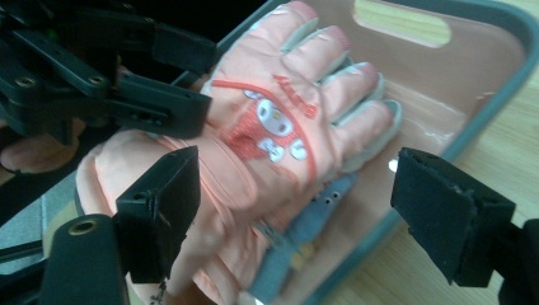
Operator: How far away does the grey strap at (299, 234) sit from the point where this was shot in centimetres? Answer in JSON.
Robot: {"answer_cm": 18.9}
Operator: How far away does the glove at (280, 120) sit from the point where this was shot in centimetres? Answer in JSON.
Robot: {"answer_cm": 15.5}
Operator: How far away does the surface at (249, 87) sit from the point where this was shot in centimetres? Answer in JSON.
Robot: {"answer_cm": 15.8}
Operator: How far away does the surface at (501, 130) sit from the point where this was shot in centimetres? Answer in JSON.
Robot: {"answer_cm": 20.2}
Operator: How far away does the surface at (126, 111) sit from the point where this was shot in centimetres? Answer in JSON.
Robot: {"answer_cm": 11.9}
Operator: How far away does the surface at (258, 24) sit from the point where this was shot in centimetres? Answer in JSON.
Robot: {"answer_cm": 17.7}
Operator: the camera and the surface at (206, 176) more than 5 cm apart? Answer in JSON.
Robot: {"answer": true}
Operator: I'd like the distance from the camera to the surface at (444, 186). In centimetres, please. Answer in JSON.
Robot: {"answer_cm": 7.2}
